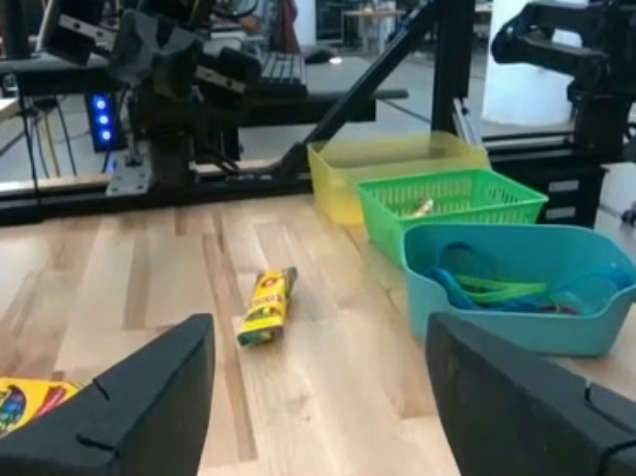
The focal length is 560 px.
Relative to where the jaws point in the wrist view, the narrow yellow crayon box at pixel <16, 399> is 0.144 meters down.
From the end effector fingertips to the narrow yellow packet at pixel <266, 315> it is 0.298 meters.
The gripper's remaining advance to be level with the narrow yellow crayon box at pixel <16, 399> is 0.174 meters.
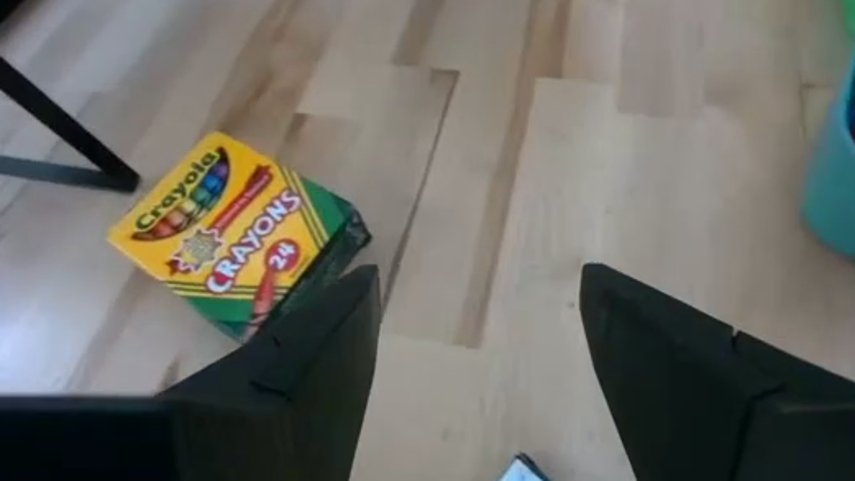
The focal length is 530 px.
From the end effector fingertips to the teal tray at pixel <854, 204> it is 0.177 meters.
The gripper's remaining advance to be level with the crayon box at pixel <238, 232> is 0.115 meters.
